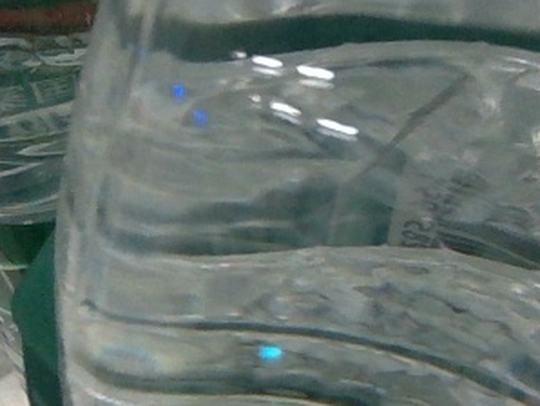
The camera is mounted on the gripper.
Report the point-to-point distance between point [171, 376] and point [17, 162].
[A] 65 mm
[B] 36 mm
Answer: [A]
What's the depth to point [17, 162]?
[A] 131 mm
[B] 199 mm
[C] 304 mm
Answer: [A]
How far away does point [13, 379] sit from the point where this was shot?
[A] 245 mm
[B] 485 mm
Answer: [A]
What's the distance from my viewpoint to point [171, 376]?
[A] 30 mm
[B] 83 mm
[C] 42 mm
[D] 59 mm
Answer: [B]
depth from camera for point [8, 241]
[A] 141 mm
[B] 80 mm
Answer: [A]
Tell me how far it is between point [13, 379] and point [8, 241].
[A] 581 mm
[B] 122 mm
[C] 1269 mm
[D] 266 mm
Answer: [B]
